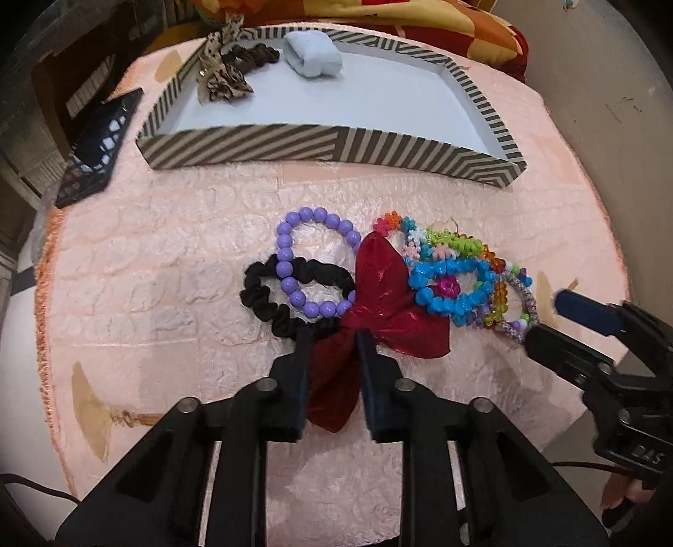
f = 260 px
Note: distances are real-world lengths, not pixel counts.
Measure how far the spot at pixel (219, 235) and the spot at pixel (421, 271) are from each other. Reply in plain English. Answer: Straight line: 13 cm.
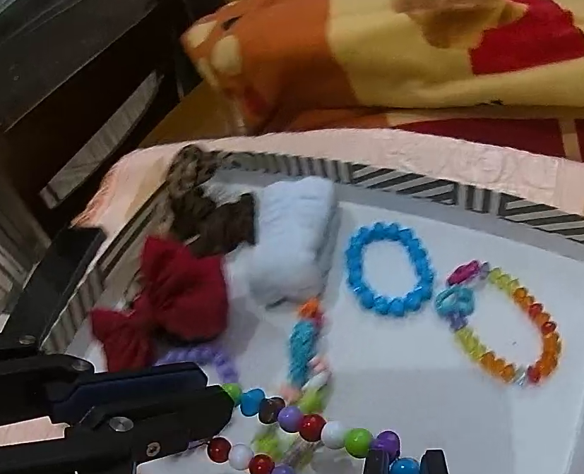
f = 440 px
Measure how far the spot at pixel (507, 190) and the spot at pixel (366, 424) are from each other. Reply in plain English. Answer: Straight line: 18 cm.
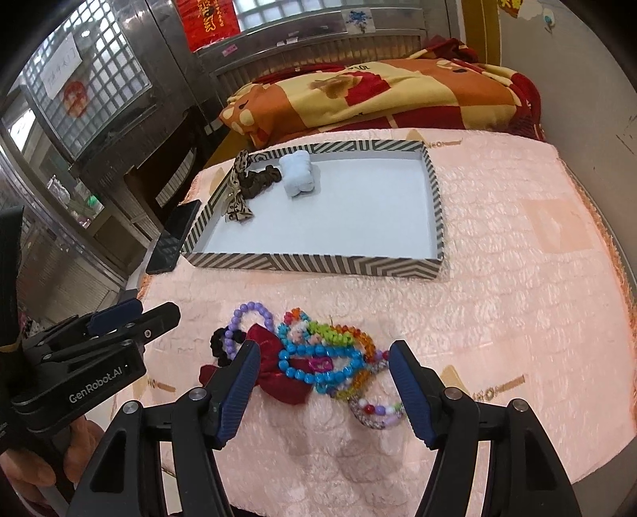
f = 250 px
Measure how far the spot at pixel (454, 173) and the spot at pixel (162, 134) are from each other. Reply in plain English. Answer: Straight line: 92 cm.
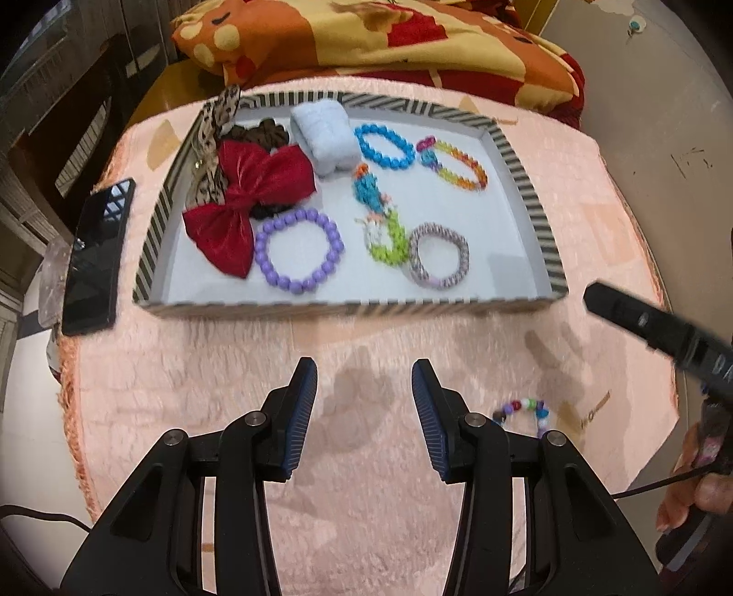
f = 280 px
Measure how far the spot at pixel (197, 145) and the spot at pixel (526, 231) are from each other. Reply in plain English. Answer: Straight line: 32 cm.
